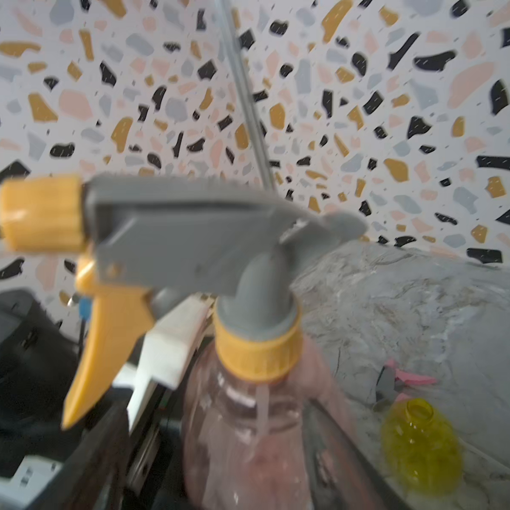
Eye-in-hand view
In the wrist camera view, aligning the jaws with the yellow spray bottle at (420, 446) takes a move of 23 cm to the right and 25 cm down.
Moving straight along its axis, the tool tip reaches the level of the yellow spray bottle at (420, 446) after 14 cm.
